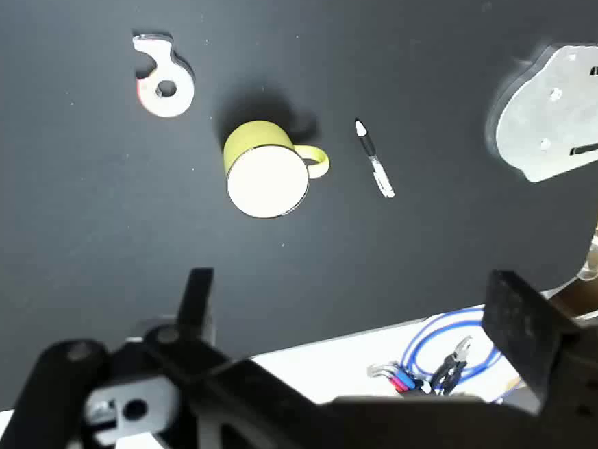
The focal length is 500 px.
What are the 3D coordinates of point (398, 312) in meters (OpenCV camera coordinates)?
(0.166, 0.149, 0.868)

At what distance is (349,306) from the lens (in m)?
0.832

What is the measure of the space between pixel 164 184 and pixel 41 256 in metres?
0.198

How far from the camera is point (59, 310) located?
70.5 centimetres

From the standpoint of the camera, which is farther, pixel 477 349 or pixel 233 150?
pixel 477 349

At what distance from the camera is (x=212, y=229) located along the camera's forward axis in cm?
68.7

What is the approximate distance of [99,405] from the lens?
0.334 ft

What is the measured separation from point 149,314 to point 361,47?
479 millimetres

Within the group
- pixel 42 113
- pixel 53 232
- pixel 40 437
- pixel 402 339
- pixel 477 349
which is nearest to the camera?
pixel 40 437

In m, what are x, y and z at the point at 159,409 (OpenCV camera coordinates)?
(-0.032, 0.043, 0.113)

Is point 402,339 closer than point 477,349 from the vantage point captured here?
Yes

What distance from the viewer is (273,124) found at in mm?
612

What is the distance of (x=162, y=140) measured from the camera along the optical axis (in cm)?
59.8

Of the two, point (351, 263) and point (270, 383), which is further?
point (351, 263)

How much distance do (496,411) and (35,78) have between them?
568mm

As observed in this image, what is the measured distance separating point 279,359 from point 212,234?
0.993 ft

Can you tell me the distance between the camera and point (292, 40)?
0.569 meters

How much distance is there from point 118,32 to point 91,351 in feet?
1.631

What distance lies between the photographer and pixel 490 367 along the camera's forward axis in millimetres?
1030

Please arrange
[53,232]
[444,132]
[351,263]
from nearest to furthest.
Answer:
[53,232] → [444,132] → [351,263]

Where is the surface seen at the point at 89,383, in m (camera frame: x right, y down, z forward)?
(-0.042, 0.031, 0.096)

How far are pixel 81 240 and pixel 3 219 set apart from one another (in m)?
0.097

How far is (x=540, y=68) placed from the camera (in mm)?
644
